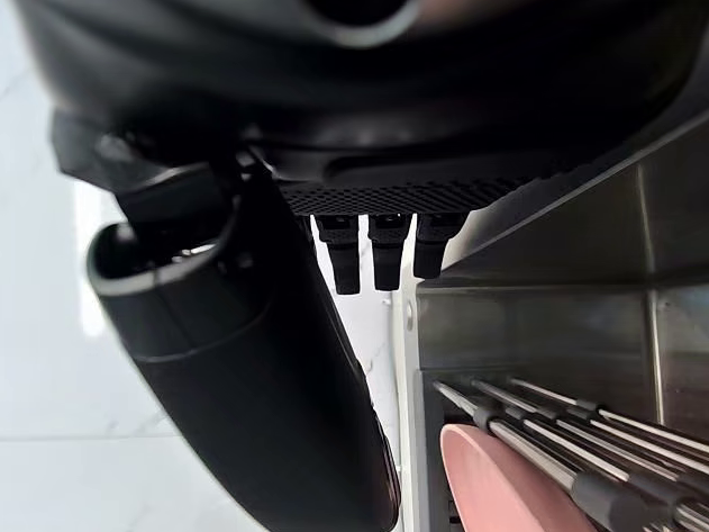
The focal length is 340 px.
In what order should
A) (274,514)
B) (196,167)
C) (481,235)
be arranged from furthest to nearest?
(481,235) > (274,514) > (196,167)

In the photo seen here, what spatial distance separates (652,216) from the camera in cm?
18.2

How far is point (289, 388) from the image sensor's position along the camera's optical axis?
6.1 centimetres

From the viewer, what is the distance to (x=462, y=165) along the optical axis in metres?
0.07

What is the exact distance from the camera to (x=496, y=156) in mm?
64

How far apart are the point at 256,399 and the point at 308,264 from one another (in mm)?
26

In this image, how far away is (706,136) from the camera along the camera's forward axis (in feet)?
0.23

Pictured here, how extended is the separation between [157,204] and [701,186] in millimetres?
197

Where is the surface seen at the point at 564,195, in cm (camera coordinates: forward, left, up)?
(11.2, -6.8, 2.3)

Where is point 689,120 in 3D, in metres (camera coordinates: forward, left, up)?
(0.066, -0.064, 0.028)

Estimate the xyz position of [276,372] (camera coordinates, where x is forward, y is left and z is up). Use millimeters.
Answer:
(59, 14, -19)

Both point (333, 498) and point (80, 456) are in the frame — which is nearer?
point (333, 498)

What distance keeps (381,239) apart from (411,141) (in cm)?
10.2

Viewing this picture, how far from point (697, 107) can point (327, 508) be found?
0.11m

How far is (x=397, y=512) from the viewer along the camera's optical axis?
10.0cm

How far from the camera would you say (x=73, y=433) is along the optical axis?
1.518ft

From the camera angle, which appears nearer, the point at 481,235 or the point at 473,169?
the point at 473,169

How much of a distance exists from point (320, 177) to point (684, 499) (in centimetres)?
16.5

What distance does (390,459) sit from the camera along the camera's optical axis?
0.10m

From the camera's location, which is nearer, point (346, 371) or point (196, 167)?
point (196, 167)

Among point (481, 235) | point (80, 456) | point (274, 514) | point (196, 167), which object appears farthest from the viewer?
point (80, 456)

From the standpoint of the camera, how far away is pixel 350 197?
84mm

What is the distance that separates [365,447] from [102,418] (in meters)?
0.56
